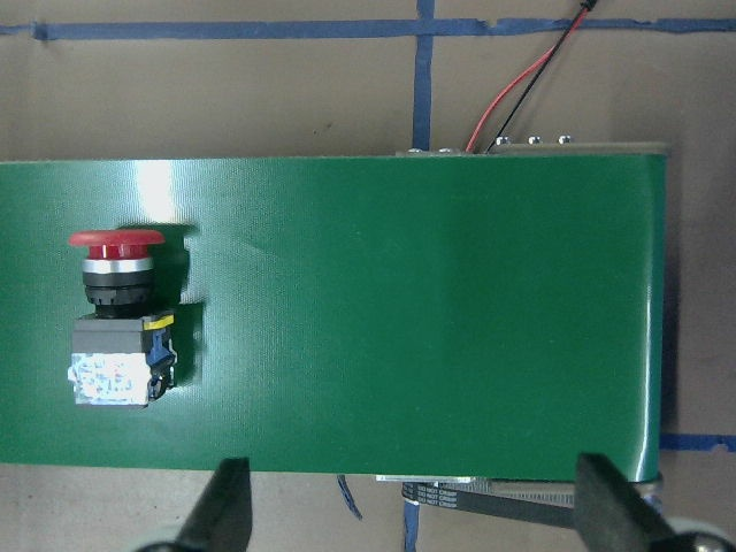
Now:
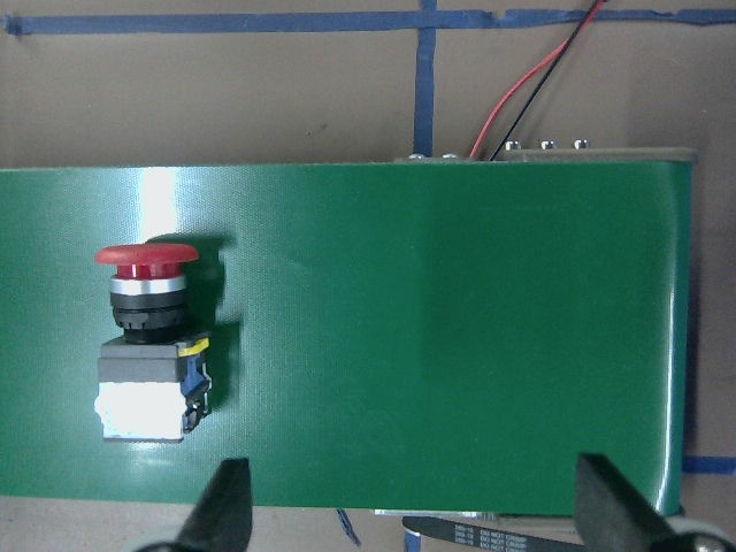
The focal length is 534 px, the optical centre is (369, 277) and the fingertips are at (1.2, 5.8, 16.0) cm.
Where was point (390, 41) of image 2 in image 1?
[390, 47]
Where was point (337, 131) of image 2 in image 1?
[341, 130]
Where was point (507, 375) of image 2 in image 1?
[495, 355]
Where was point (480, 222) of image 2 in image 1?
[470, 210]
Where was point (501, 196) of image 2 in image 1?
[491, 186]
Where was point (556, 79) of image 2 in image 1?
[544, 82]
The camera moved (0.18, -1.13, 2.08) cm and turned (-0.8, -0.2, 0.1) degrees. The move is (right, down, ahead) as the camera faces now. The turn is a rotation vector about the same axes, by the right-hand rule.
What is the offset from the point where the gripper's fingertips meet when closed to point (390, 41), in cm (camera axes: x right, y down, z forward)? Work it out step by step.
Match in image 1: (390, 47)
Lens distortion: small
Without the rotation = (390, 47) rotated by (0.8, 0.2, -0.1) degrees = (392, 38)
Disparity in y = 38 - 41 = -3 px, too small to triangulate
Estimated depth: about 28.9 cm
Right of the camera = (x - centre x) * depth / focal length = (390 - 369) * 28.9 / 534 = 1.1 cm
Down from the camera = (y - centre y) * depth / focal length = (41 - 277) * 28.9 / 534 = -12.8 cm
Offset = (right, down, depth) - fingertips = (1.1, -12.8, 28.9) - (1.2, 5.8, 16.0) = (-0.1, -18.6, 12.9) cm
If I closed now, would that point be between the fingertips? no
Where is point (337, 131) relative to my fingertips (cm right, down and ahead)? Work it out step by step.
Match in image 1: (341, 130)
Lens distortion: small
Without the rotation = (341, 130) rotated by (0.8, 0.2, -0.1) degrees = (342, 122)
Disparity in y = 122 - 131 = -9 px, too small to triangulate
Estimated depth: about 29.5 cm
Right of the camera = (x - centre x) * depth / focal length = (337 - 369) * 29.5 / 534 = -1.8 cm
Down from the camera = (y - centre y) * depth / focal length = (131 - 277) * 29.5 / 534 = -8.1 cm
Offset = (right, down, depth) - fingertips = (-1.8, -8.1, 29.5) - (1.2, 5.8, 16.0) = (-3.0, -13.9, 13.5) cm
If I closed now, would that point be between the fingertips? no
